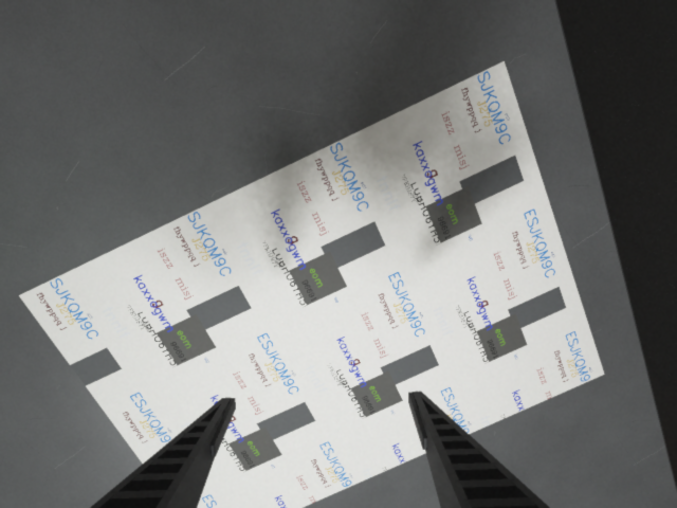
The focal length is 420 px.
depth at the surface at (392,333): 25.9 cm
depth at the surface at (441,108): 22.7 cm
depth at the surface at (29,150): 21.8 cm
